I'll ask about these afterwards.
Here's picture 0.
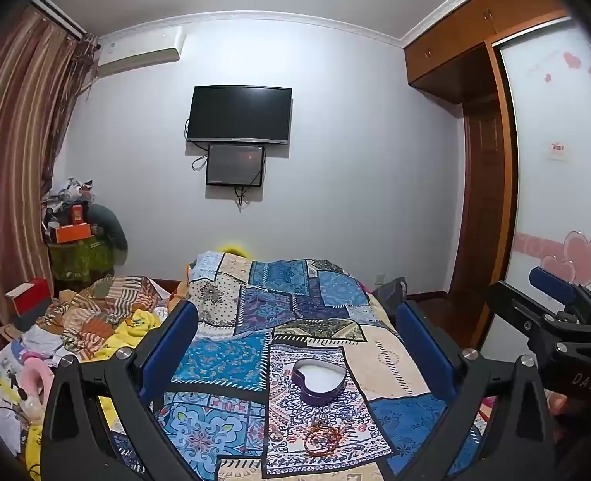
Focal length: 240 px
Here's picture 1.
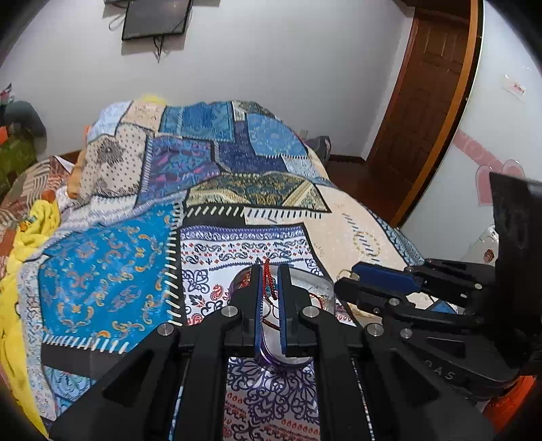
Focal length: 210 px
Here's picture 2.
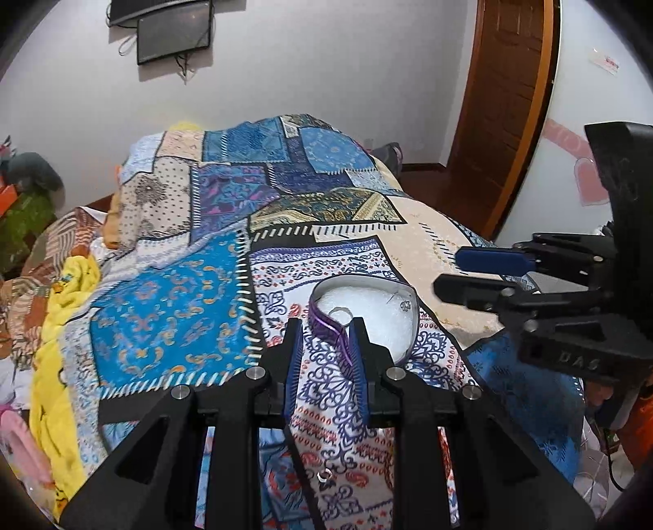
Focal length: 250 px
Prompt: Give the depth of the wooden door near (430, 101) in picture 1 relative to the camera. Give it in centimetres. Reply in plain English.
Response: The depth is 117 cm.

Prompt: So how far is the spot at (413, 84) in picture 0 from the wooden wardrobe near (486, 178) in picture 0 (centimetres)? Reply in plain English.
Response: Just about 107 cm.

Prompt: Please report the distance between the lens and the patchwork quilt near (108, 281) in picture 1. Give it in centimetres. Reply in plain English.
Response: About 17 cm from the camera.

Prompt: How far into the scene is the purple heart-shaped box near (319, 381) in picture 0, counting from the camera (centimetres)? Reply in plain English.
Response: 37 cm, roughly.

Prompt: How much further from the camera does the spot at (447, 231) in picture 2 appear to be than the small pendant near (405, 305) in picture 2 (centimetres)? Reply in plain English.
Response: Roughly 15 cm farther from the camera.

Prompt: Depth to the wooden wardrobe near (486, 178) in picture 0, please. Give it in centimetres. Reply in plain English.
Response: About 155 cm.

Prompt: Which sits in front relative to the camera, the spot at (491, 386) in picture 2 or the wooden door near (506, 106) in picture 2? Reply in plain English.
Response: It looks like the spot at (491, 386) in picture 2 is nearer.

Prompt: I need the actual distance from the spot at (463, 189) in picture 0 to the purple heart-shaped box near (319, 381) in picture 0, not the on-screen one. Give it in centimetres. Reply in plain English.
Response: Roughly 232 cm.

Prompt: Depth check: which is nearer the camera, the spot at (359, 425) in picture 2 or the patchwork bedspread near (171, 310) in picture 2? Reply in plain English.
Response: That's the spot at (359, 425) in picture 2.

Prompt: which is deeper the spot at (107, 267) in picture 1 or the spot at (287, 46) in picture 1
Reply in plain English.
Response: The more distant is the spot at (287, 46) in picture 1.

